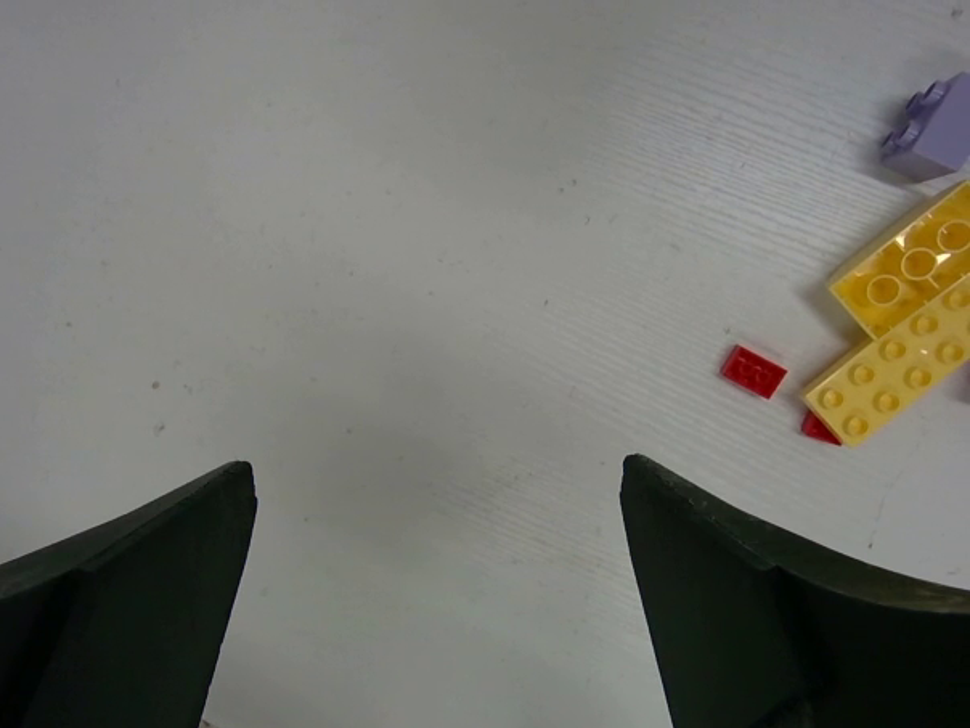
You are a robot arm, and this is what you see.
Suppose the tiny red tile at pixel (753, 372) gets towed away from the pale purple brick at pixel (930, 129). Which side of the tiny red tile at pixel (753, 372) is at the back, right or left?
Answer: Right.
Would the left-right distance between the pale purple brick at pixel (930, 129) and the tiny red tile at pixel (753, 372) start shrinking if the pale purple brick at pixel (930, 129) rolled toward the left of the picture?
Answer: Yes.
